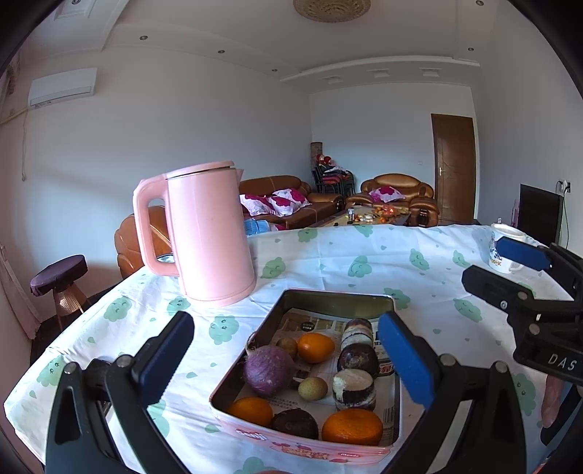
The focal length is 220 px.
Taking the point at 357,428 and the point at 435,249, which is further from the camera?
the point at 435,249

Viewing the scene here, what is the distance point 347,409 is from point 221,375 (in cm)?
14.4

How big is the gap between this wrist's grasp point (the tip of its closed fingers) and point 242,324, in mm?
195

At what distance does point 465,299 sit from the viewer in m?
0.279

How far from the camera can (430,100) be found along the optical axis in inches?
110.20

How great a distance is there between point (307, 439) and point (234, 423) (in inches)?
2.18

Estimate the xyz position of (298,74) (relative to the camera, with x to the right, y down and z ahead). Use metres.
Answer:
(0.243, -3.208, 3.153)

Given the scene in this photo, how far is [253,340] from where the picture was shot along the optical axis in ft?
0.701

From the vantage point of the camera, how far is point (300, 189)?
3.704 meters

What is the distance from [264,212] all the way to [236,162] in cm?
106.0

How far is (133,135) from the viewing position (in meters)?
1.725

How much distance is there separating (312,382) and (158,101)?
9.399ft

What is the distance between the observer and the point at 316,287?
37.6cm

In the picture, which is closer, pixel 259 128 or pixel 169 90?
pixel 169 90

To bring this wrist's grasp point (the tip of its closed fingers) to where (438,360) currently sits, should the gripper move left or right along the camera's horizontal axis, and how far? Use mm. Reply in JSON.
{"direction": "right", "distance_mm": 56}

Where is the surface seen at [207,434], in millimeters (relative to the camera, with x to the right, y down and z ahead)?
(-71, 167, 141)

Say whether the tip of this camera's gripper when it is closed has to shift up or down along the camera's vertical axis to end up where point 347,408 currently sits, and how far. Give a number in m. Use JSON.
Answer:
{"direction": "down", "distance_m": 0.090}

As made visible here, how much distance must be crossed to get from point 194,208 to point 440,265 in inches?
19.37

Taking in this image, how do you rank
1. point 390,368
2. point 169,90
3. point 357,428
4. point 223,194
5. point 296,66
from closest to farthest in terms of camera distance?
point 357,428
point 390,368
point 223,194
point 169,90
point 296,66

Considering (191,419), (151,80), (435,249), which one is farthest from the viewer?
(151,80)

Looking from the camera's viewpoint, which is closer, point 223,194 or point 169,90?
point 223,194

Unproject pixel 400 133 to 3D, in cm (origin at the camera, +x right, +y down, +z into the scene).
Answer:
(217.2, -218.0, 339.6)

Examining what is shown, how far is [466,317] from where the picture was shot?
0.785 ft

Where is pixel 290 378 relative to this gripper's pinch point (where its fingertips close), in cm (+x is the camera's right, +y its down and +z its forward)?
(0.5, 8.4, 5.0)

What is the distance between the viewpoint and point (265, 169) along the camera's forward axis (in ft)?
11.283

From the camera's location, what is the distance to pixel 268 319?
248 millimetres

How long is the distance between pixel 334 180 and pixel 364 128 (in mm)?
1301
